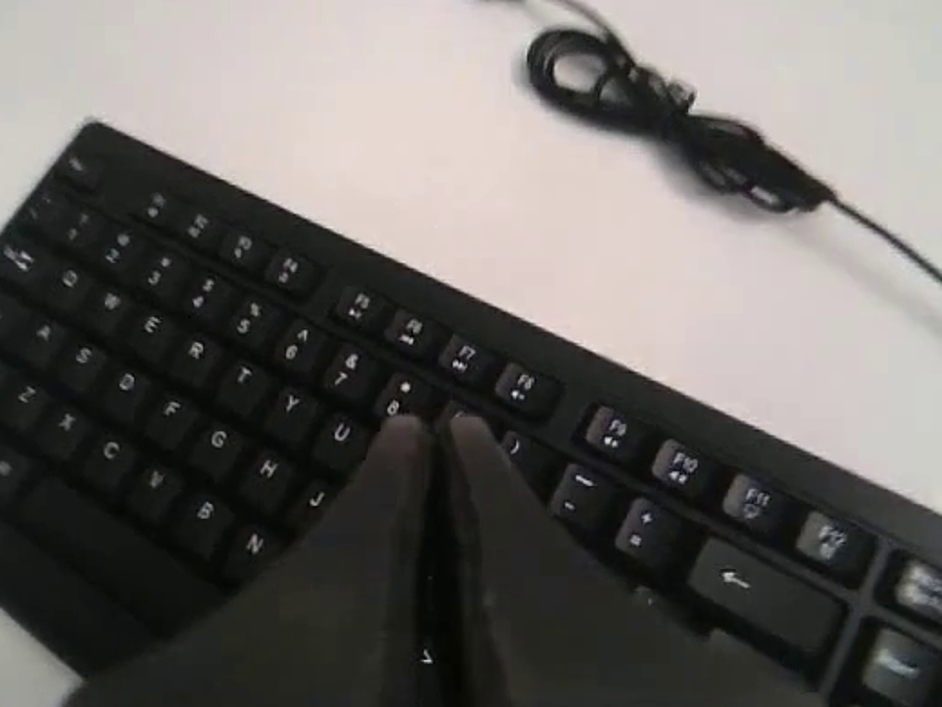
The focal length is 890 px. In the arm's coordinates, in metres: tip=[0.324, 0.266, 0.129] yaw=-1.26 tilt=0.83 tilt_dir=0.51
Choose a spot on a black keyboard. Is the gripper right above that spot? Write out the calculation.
Black keyboard: at (167, 365)
Going straight down, the gripper lands at: (526, 629)
Gap right in the picture ≈ -0.107 m
Gap up in the picture ≈ 0.076 m
Picture right, in the arm's axes = (cos(yaw), sin(yaw)) = (cos(-1.26), sin(-1.26)) = (0.306, -0.952)
Picture up, in the arm's axes = (-sin(yaw), cos(yaw)) = (0.952, 0.306)
Move = gap right · picture right + gap up · picture up = -0.107 · (0.306, -0.952) + 0.076 · (0.952, 0.306) = (0.040, 0.125) m
Goal = tip + move = (0.324, 0.266) + (0.040, 0.125) = (0.364, 0.391) m
Distance to move = √(0.040² + 0.125²) = 0.131 m
Lined up (within 0.02 m)? 0.131 ≥ 0.02, so no
